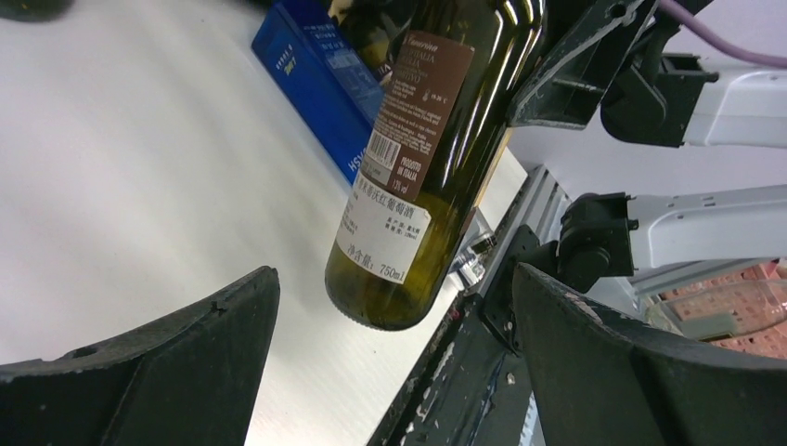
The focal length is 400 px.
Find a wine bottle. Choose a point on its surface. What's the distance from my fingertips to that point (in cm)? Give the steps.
Where the fingertips would meet: at (394, 274), depth ≈ 14.9 cm
Wine bottle: at (470, 48), depth ≈ 18.7 cm
Forward = object depth - fingertip depth = 18.7 - 14.9 = 3.8 cm
Right of the fingertips ≈ 3.5 cm
Down from the fingertips ≈ -10.0 cm
Total distance = sqrt(forward^2 + right^2 + down^2) = sqrt(3.8^2 + 3.5^2 + (-10.0)^2) = 11.3 cm
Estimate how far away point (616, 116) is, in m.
0.31
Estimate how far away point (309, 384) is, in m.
0.28
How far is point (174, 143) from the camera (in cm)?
29.1
